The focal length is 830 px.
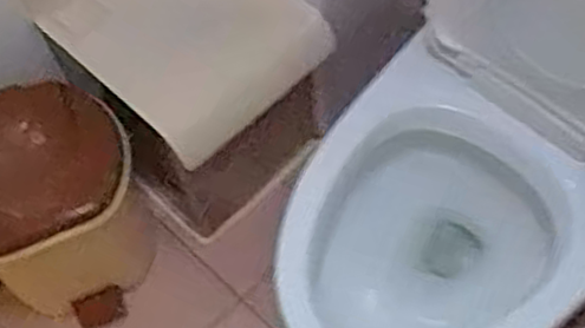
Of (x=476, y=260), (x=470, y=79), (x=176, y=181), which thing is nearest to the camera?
(x=470, y=79)

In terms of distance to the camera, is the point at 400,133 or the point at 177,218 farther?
the point at 177,218

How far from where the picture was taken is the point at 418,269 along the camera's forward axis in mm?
1221

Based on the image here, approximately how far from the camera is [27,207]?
1.077 meters

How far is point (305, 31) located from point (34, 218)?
17.91 inches

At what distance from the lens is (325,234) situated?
1243 millimetres

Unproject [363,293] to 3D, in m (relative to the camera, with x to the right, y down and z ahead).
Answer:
(0.105, 0.192, 1.242)

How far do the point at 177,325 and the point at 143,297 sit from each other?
70 millimetres

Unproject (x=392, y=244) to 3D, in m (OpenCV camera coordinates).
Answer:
(0.147, 0.118, 1.224)

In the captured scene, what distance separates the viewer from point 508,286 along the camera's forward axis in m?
1.174

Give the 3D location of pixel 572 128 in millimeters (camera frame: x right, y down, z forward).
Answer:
(338, -44, 1011)

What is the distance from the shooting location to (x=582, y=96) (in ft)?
3.207

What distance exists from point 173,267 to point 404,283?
376mm

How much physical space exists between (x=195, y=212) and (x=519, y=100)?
567mm

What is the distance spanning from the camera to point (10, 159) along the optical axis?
1099 millimetres

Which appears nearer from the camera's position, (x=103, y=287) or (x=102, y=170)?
(x=102, y=170)

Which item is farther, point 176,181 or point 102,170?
point 176,181

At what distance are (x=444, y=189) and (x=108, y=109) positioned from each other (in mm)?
481

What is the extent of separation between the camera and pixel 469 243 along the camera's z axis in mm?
1186

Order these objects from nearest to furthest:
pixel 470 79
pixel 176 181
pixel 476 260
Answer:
pixel 470 79 < pixel 476 260 < pixel 176 181

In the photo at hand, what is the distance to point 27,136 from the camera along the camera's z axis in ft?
3.654

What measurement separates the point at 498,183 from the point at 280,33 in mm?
370

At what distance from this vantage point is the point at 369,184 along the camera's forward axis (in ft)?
3.963
